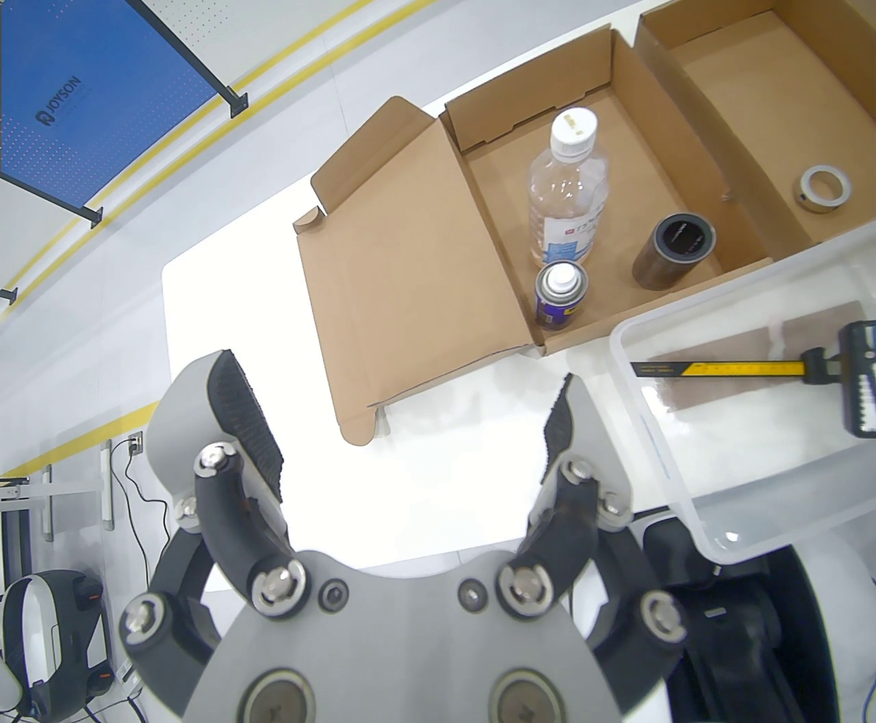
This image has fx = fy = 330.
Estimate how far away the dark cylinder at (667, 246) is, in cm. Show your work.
True size ≈ 4.8 cm
Edge pixels: (653, 230), (689, 270)
Size in the image = √((689 − 653)² + (270 − 230)²) = 54 px
Distance from the camera = focal length × true size / size in the image = 330 × 4.8 / 54 = 29.3 cm
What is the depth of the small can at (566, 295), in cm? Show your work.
True size ≈ 4.1 cm
Edge pixels: (535, 295), (584, 295)
Size in the image = 584 − 535 = 49 px
Distance from the camera = focal length × true size / size in the image = 330 × 4.1 / 49 = 27.6 cm
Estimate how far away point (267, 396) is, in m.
0.50
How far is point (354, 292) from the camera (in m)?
0.45
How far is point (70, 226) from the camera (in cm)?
244.4
